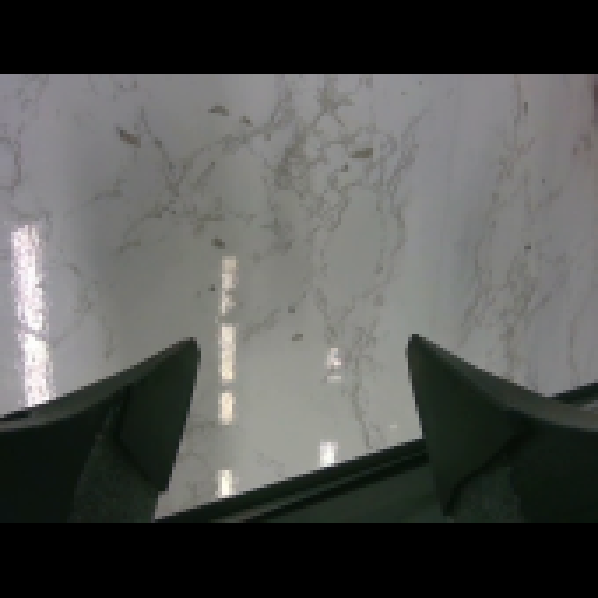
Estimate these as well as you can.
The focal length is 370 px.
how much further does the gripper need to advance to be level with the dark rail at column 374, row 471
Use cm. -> 2.9
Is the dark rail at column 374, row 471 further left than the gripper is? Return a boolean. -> False
